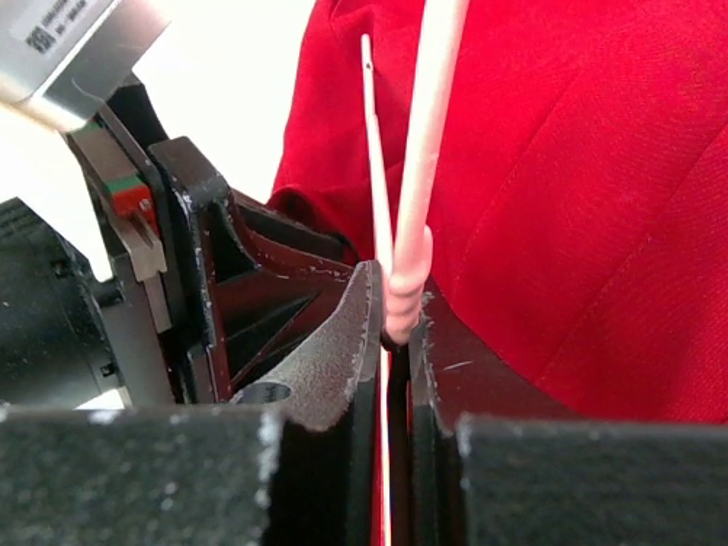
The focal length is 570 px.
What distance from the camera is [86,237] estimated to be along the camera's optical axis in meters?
0.134

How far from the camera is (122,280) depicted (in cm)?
14.2

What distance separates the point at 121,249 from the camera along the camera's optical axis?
13.7cm

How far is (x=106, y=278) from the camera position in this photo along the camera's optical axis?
13.9cm

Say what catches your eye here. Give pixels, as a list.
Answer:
- silver box [10,79]
- red skirt [624,224]

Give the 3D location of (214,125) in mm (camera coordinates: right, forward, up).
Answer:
(-97, 378, 96)

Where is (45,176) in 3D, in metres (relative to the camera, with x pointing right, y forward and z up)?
(-0.069, 0.126, 0.021)

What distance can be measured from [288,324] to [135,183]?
8.7cm

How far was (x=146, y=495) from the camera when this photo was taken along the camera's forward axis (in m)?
0.034

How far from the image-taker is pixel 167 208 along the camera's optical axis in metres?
0.144

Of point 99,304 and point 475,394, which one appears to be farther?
point 99,304

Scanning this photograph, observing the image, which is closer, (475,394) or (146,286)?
(475,394)

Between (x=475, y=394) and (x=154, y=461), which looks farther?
(x=475, y=394)

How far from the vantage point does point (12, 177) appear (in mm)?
125

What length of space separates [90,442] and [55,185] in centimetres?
10.9

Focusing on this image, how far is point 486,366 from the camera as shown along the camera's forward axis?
91mm

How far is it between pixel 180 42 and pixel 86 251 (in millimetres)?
350
